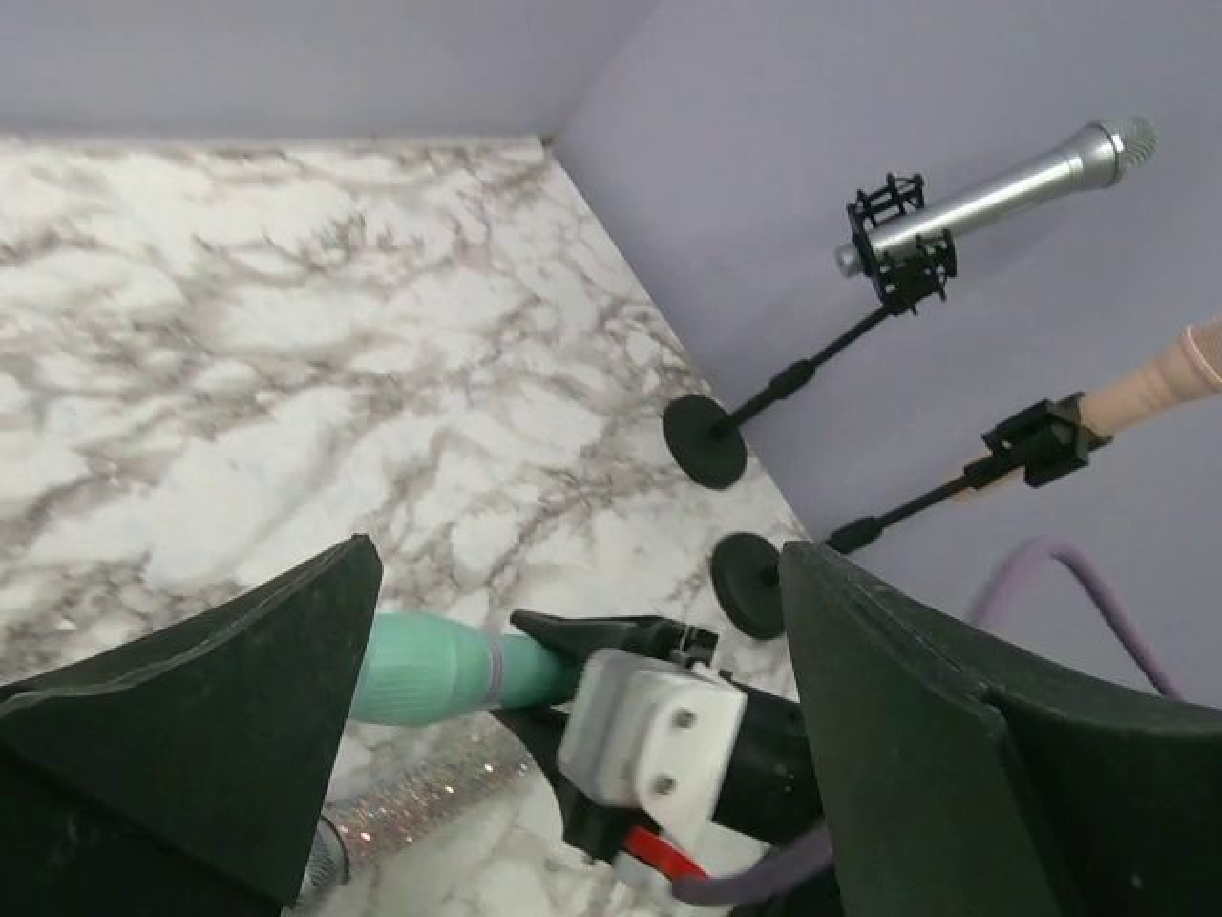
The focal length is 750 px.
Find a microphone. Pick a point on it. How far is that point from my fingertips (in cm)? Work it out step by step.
Where the fingertips would meet: pixel (584, 562), depth: about 14.9 cm
Microphone: pixel (1104, 151), depth: about 53.4 cm
Ahead = object depth - fingertip depth = 53.4 - 14.9 = 38.5 cm
Right of the fingertips: about 35.9 cm
Down from the fingertips: about -24.7 cm
Distance = sqrt(ahead^2 + right^2 + down^2) = sqrt(38.5^2 + 35.9^2 + (-24.7)^2) = 58.1 cm
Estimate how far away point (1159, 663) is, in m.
0.723
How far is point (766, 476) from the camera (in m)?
0.851
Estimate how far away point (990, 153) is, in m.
0.665
